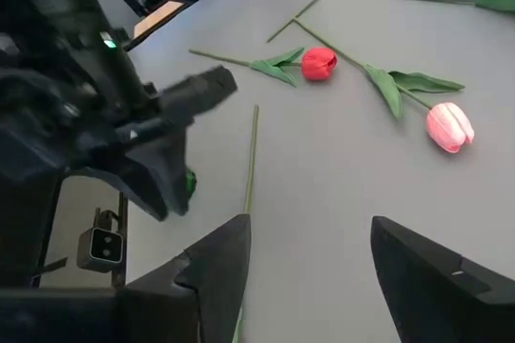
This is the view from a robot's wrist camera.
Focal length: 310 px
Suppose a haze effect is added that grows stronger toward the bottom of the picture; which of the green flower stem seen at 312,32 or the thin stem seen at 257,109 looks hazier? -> The thin stem
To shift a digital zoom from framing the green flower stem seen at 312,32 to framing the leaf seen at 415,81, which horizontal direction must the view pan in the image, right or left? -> Right
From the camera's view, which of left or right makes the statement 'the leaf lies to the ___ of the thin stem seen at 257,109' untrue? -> Left
